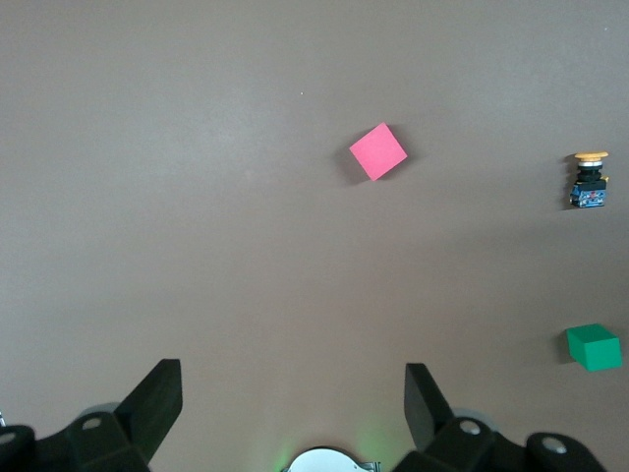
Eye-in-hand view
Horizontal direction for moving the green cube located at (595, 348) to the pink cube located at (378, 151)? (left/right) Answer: left
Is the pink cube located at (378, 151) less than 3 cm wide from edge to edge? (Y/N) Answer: N
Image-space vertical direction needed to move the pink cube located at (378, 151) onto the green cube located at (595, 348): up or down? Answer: down
